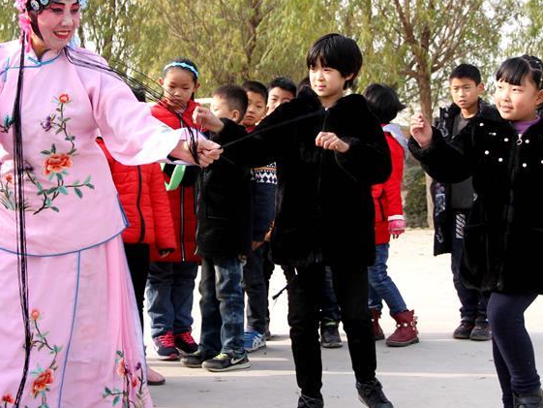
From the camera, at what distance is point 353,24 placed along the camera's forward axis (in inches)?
637

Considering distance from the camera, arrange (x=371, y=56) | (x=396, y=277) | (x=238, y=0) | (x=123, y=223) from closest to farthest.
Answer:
1. (x=123, y=223)
2. (x=396, y=277)
3. (x=371, y=56)
4. (x=238, y=0)

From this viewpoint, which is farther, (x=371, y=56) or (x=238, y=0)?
(x=238, y=0)

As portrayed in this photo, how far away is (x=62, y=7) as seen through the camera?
12.2ft

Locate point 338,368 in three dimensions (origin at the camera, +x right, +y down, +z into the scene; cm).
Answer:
(40, 99, 553)

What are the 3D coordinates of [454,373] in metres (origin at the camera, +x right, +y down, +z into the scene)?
(1.06, 0.99, 5.41)

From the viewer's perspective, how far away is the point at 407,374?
541 cm

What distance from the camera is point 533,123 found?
13.9ft

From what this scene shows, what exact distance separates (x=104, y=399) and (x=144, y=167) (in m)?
1.67

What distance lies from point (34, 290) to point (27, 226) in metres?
0.27

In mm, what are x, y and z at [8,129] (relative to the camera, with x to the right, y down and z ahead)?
(-1079, -305, 3656)

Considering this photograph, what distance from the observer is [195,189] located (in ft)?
19.0

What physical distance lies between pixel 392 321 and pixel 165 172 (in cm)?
250

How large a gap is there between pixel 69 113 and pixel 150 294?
2.48m

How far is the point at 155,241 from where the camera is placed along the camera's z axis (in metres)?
5.25

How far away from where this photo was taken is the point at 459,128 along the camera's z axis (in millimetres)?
6389

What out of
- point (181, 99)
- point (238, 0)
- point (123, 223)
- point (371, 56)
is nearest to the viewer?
point (123, 223)

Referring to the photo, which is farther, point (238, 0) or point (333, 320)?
point (238, 0)

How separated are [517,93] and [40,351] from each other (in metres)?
2.41

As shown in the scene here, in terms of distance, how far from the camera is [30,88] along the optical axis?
3697 mm

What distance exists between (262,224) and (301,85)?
1.56m

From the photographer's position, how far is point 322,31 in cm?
1603

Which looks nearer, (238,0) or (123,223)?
(123,223)
